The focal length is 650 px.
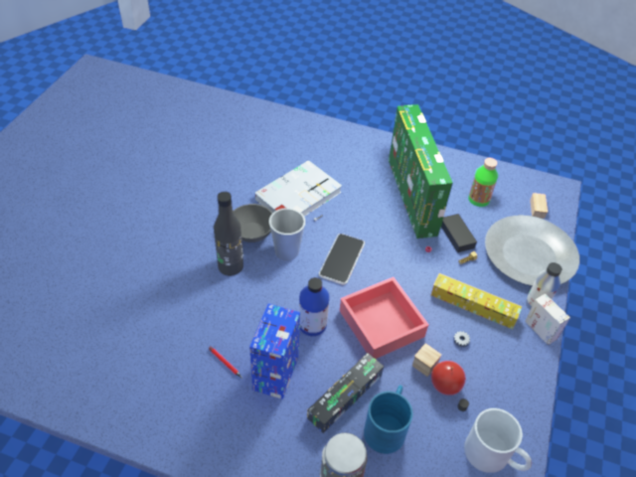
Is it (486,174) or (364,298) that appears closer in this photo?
(364,298)

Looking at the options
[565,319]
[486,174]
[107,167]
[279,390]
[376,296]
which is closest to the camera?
[279,390]

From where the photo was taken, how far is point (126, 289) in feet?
4.775

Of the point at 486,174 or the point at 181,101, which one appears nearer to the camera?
the point at 486,174

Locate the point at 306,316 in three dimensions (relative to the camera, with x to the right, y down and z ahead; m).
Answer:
(-0.024, 0.162, 1.344)

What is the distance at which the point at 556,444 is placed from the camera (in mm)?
1960

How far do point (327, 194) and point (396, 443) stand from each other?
677 millimetres

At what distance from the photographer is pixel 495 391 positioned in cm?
132.6

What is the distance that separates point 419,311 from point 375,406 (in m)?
0.291

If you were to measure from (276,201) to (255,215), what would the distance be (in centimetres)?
6.6

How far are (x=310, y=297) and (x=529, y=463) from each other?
1.671ft

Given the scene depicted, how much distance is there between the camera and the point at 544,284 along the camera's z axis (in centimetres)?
139.2

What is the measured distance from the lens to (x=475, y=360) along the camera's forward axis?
1.373 m

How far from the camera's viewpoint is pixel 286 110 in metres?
1.906

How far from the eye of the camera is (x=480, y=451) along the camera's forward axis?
117.4cm

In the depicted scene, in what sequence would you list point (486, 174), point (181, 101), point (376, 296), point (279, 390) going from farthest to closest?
point (181, 101) → point (486, 174) → point (376, 296) → point (279, 390)

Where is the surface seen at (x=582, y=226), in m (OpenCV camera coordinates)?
(1.054, -0.049, 2.570)

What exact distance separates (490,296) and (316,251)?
1.364ft

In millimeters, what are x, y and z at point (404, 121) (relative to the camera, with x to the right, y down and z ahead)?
(215, -289, 1599)

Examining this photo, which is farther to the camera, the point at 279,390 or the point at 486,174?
the point at 486,174

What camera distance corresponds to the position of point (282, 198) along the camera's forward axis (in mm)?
1631

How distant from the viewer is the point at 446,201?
1.505 meters

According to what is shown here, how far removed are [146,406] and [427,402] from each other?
1.837 ft
